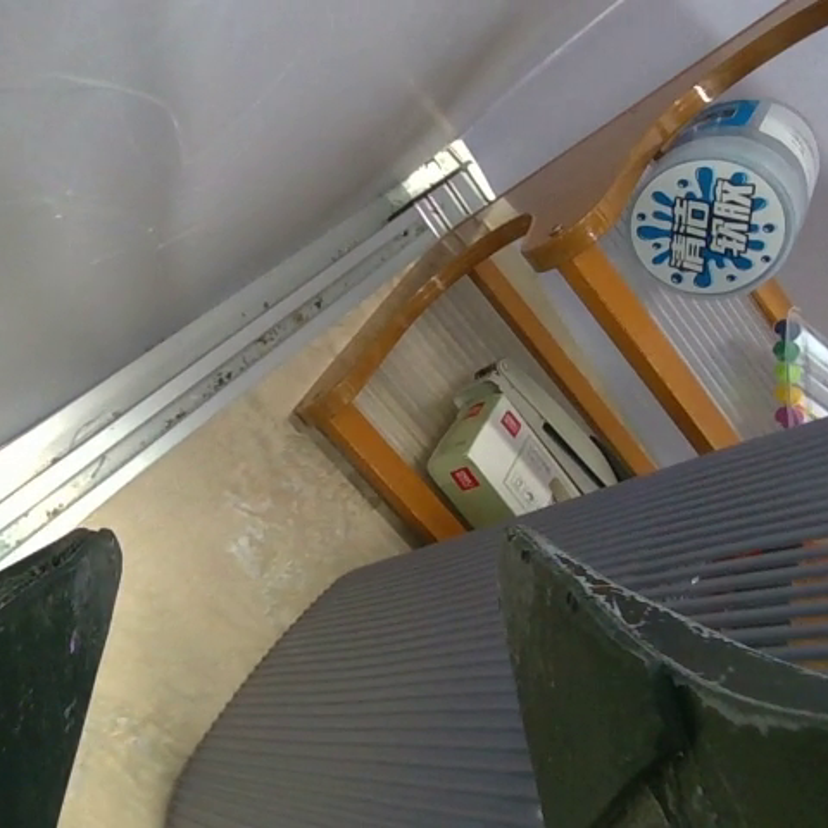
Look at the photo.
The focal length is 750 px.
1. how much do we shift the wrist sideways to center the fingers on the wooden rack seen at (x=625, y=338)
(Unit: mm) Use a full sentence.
Measured sideways from the fingers, the position of the wooden rack seen at (x=625, y=338) is 121 millimeters right.
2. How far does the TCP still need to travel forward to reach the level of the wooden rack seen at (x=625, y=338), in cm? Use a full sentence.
Ignoring sideways offset, the wooden rack seen at (x=625, y=338) is ahead of the fingertips along the gripper's pointing direction by 14.2 centimeters.
